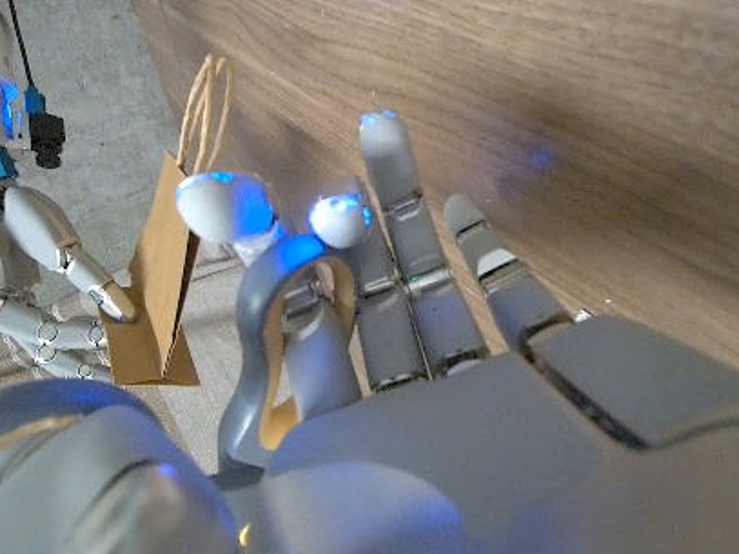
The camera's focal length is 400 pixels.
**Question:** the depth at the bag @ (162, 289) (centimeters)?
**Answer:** 29.5

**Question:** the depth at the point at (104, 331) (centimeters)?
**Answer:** 28.9

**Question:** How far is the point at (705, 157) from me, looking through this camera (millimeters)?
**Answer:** 138

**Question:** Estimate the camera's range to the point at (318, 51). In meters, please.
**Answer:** 0.291

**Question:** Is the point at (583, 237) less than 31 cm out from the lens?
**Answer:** yes

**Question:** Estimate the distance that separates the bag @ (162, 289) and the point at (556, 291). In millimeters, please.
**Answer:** 264

